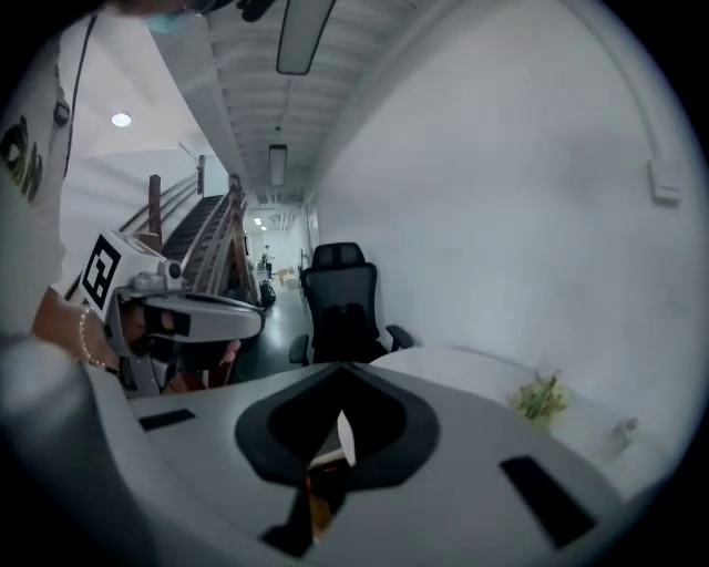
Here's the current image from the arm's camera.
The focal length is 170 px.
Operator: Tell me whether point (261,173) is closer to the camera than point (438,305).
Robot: No.
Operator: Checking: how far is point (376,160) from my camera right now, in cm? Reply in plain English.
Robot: The image puts point (376,160) at a depth of 103.3cm.
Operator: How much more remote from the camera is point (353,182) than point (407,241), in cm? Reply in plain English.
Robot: Relative to point (407,241), point (353,182) is further back by 46.3cm.
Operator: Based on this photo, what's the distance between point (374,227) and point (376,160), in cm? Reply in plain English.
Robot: The distance separating point (374,227) and point (376,160) is roughly 49.4cm.
